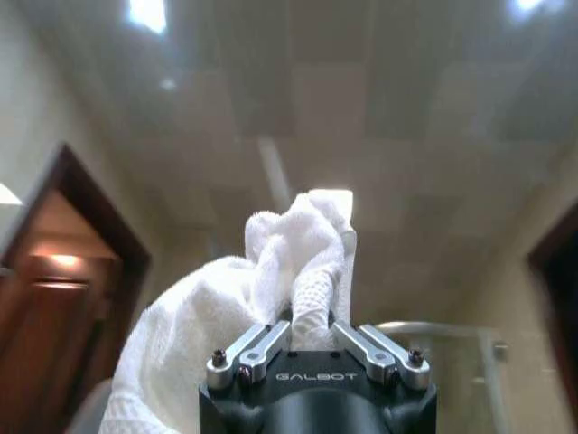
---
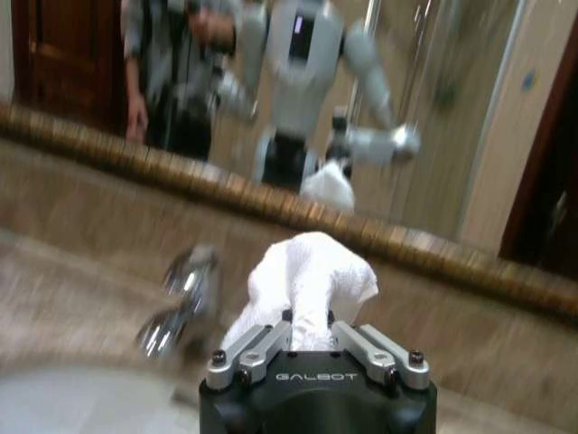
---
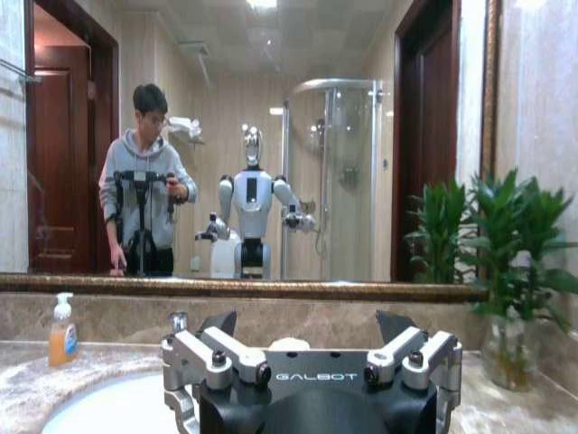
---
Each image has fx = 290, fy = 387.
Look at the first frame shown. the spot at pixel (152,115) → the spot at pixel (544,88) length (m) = 1.57
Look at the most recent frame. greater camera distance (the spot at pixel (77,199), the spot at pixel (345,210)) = spot at pixel (345,210)
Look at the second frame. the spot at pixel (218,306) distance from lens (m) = 0.34
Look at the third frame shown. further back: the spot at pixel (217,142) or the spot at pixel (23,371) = spot at pixel (217,142)
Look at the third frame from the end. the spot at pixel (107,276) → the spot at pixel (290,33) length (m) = 1.25
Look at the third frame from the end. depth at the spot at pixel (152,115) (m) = 1.27
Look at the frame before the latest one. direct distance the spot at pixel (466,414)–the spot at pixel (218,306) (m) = 0.28
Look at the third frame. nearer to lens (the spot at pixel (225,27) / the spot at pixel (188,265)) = spot at pixel (225,27)
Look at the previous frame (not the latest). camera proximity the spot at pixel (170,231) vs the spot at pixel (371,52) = spot at pixel (170,231)
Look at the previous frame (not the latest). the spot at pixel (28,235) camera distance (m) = 0.37
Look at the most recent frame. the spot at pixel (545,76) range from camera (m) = 0.69
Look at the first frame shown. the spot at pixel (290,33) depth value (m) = 1.03
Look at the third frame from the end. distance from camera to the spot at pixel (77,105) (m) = 1.18
